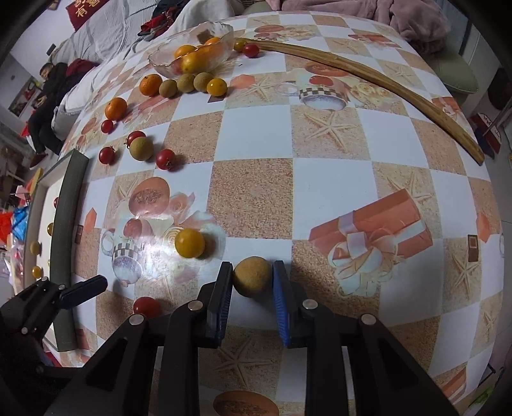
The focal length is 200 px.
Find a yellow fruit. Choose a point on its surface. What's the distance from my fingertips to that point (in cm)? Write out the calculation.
Where the fingertips would meet: at (252, 272), depth ≈ 12.9 cm
Yellow fruit: at (189, 243), depth ≈ 12.8 cm
Forward = object depth - fingertip depth = 12.8 - 12.9 = -0.1 cm
Right of the fingertips ≈ -4.3 cm
Down from the fingertips ≈ -2.0 cm
Total distance = sqrt(forward^2 + right^2 + down^2) = sqrt((-0.1)^2 + (-4.3)^2 + (-2.0)^2) = 4.7 cm
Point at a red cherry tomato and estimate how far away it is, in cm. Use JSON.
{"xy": [144, 305], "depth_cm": 12.2}
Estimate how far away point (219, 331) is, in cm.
6.8
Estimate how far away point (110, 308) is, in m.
0.14
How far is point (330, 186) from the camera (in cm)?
13.4
